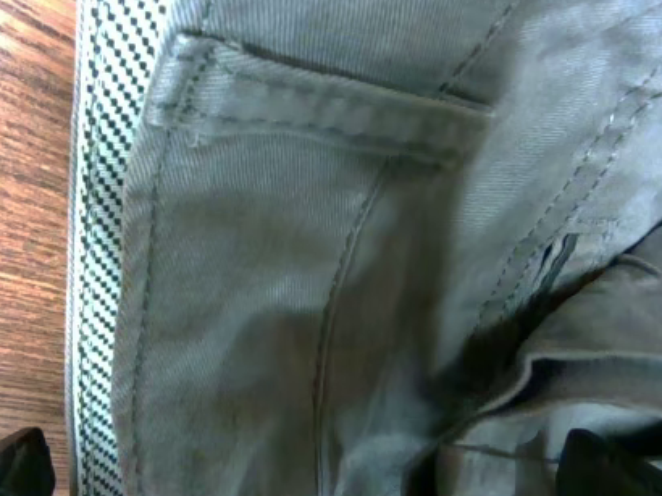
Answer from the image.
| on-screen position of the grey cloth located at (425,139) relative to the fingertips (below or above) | Above. |
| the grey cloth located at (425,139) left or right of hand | Right. |
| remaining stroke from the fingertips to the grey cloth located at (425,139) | 33 millimeters. |
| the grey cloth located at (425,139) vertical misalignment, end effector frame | 50 millimeters up. |
